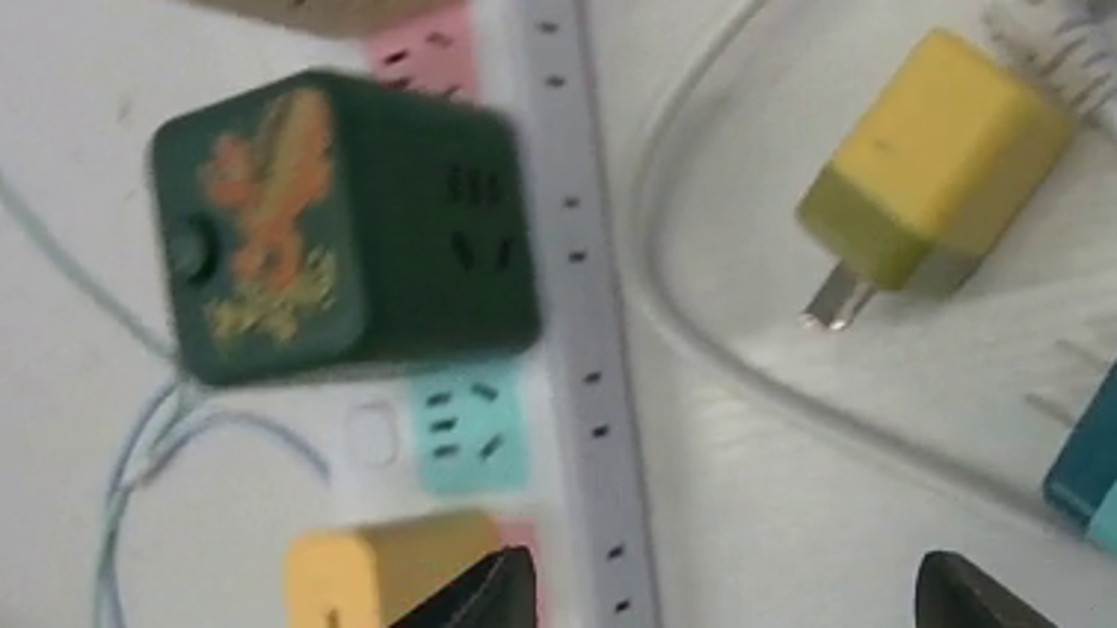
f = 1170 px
If this photo were rotated 90 degrees counterclockwise, would the loose yellow plug end up above or below the dark green cube at x=342, y=229?
Above
If the arm must approach the loose yellow plug from the side without crossing over the dark green cube at x=342, y=229 in the image, should it come from the left or right?
Right
